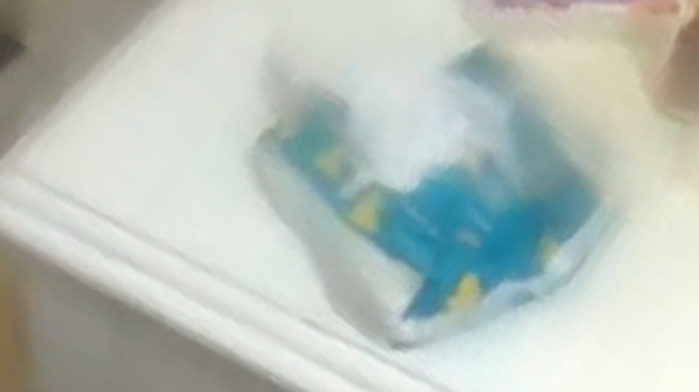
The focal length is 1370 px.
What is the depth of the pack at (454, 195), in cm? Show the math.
Edges: (359, 73), (513, 312)
Real span: about 10.1 cm
Span in the image = sqrt((513 - 359)^2 + (312 - 73)^2) = 284 px
Distance from the camera = focal length * real span / span in the image = 1370 * 10.1 / 284 = 48.7 cm
